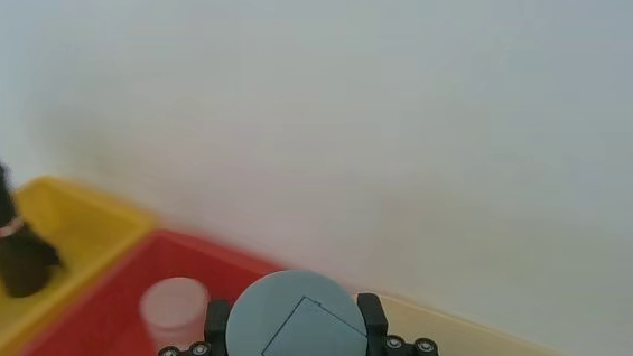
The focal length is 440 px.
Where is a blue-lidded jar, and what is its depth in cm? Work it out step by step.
Pixel: (295, 333)
Opposite edges: (225, 340), (366, 334)
Apparent size = sqrt((366 - 225)^2 + (340 - 334)^2) = 141 px
True size ≈ 4.6 cm
Depth = focal length * true size / apparent size = 440 * 4.6 / 141 = 14.4 cm
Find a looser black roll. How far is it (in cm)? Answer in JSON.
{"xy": [1, 233], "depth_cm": 40.0}
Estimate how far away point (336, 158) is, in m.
0.31
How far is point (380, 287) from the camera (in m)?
0.36
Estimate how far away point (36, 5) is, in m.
0.39
